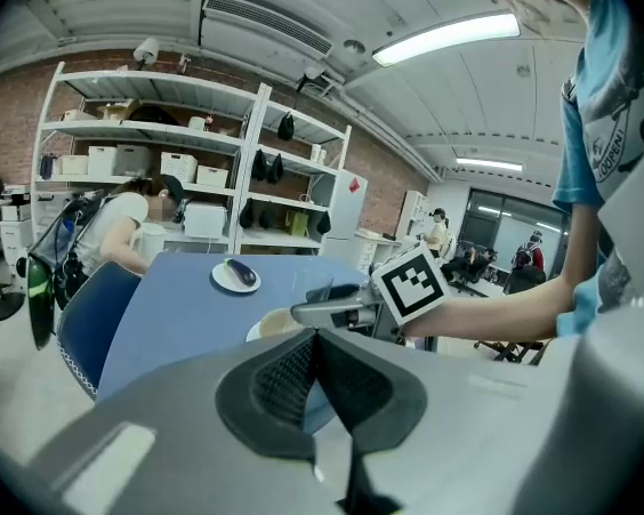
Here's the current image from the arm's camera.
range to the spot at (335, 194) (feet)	5.9
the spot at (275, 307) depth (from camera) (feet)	1.3
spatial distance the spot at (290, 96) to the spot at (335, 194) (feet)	4.7
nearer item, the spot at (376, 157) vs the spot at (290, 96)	spot at (290, 96)
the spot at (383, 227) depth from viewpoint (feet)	11.7
